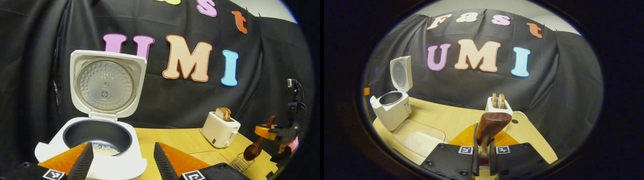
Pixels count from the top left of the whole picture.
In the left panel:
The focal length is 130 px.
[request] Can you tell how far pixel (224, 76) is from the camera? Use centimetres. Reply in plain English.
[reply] Measured from the camera, pixel (224, 76) is 83.7 cm away.
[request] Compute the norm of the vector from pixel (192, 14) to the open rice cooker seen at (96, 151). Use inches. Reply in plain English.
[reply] The open rice cooker seen at (96, 151) lies at a distance from pixel (192, 14) of about 39.0 in.
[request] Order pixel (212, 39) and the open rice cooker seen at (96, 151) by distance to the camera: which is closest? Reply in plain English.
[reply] Of pixel (212, 39) and the open rice cooker seen at (96, 151), the camera is closer to the open rice cooker seen at (96, 151).
